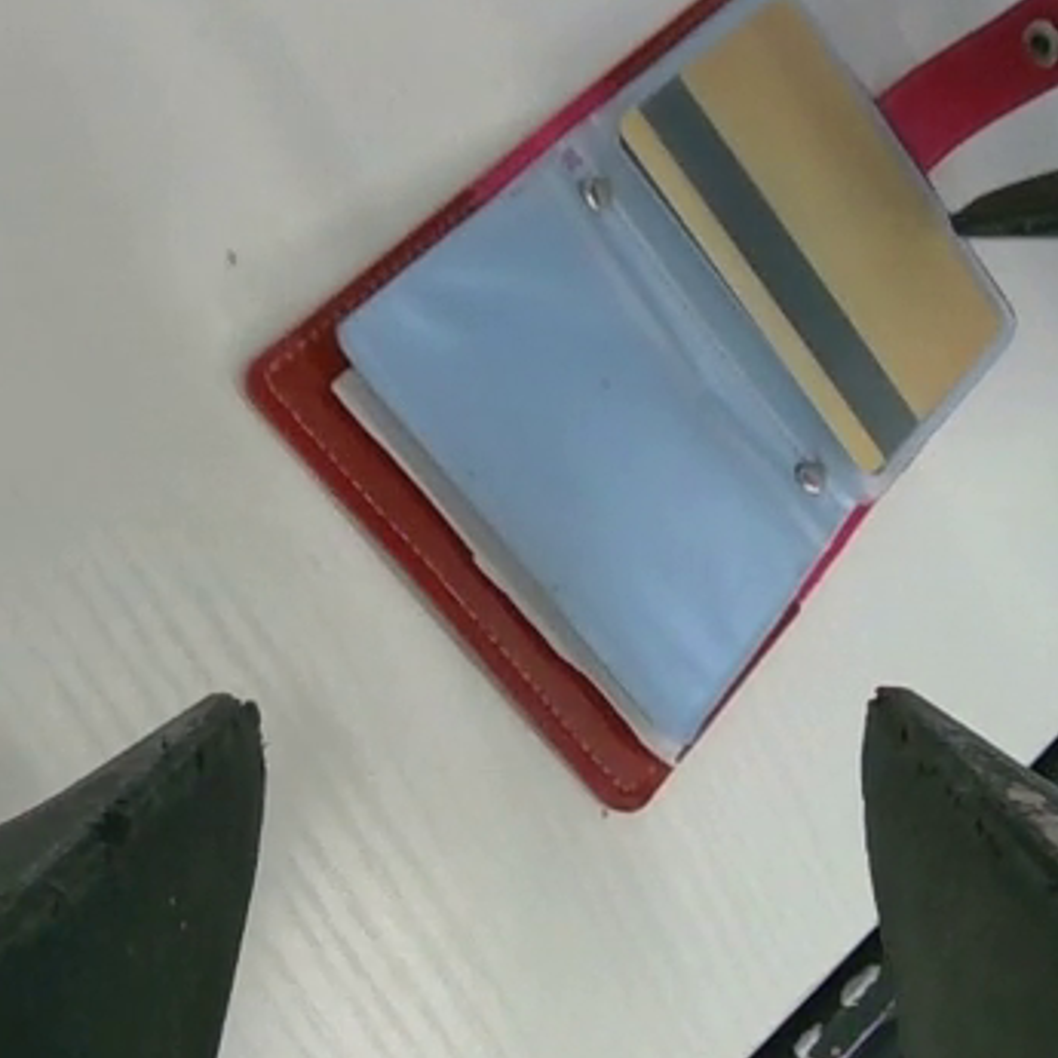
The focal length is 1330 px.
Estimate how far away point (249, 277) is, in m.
0.220
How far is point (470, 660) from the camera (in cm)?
23.1
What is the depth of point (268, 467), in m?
0.217
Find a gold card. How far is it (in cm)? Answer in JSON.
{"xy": [768, 154], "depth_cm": 26.2}
